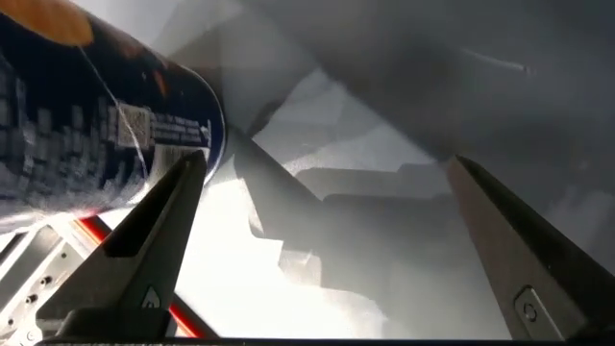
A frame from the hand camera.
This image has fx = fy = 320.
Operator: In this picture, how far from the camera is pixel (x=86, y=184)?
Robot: Looks like 8.8 cm.
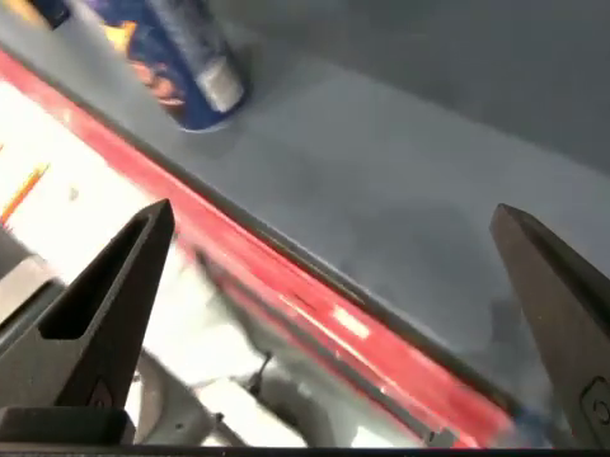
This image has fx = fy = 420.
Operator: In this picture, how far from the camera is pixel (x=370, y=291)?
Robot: Looks like 25.1 cm.
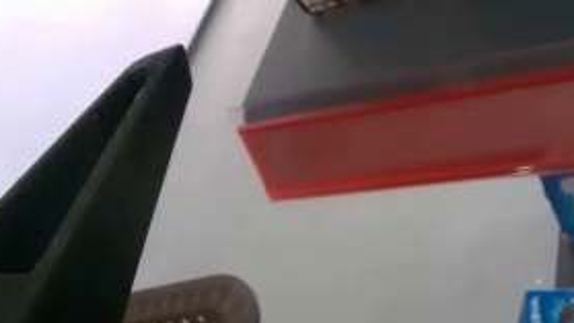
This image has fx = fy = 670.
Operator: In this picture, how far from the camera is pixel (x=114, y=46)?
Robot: Looks like 210.2 cm.
